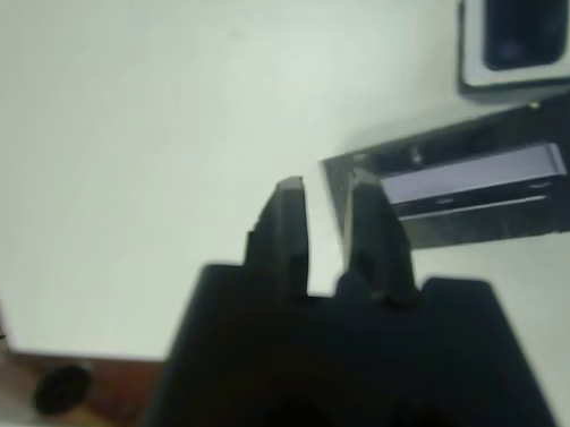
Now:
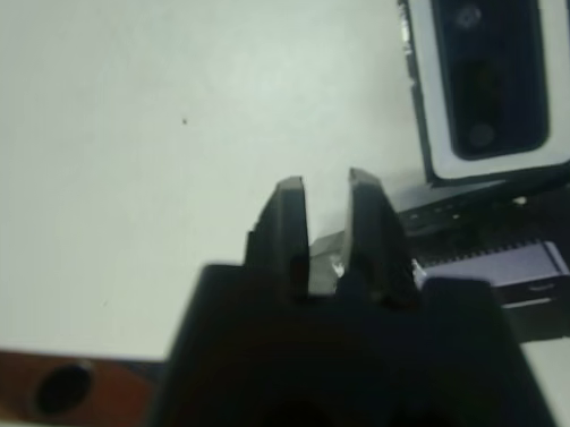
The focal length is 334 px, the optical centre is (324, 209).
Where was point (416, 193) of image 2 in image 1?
[441, 112]
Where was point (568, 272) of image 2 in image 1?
[564, 172]
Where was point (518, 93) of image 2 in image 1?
[544, 13]
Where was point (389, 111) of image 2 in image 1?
[429, 34]
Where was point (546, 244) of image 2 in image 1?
[550, 145]
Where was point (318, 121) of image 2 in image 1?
[364, 41]
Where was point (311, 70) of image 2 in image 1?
out of view
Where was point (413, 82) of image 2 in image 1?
out of view
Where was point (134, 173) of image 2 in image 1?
[180, 82]
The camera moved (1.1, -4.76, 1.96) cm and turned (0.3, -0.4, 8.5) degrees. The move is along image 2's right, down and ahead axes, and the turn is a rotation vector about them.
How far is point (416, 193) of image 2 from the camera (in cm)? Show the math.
In image 1: (441, 112)
Lens distortion: small
Corrected for the turn = (441, 112) rotated by (-0.3, 0.4, -8.5) degrees = (428, 97)
Shift in y = 97 - 193 = -96 px
Pixels from centre = 97 - 209 = -112 px
Depth = (focal length * move down - pixels from centre * move ahead) / shift = (334 * (-4.76) - (-112) * 1.96) / (-96) = (-1589.84 - (-219.52)) / (-96) = -1370.32 / (-96) = 14.3 cm
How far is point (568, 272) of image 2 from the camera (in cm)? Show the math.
In image 1: (564, 172)
Lens distortion: small
Corrected for the turn = (564, 172) rotated by (-0.3, 0.4, -8.5) degrees = (559, 138)
Shift in y = 138 - 272 = -134 px
Pixels from centre = 138 - 209 = -71 px
Depth = (focal length * move down - pixels from centre * move ahead) / shift = (334 * (-4.76) - (-71) * 1.96) / (-134) = (-1589.84 - (-139.16)) / (-134) = -1450.68 / (-134) = 10.8 cm
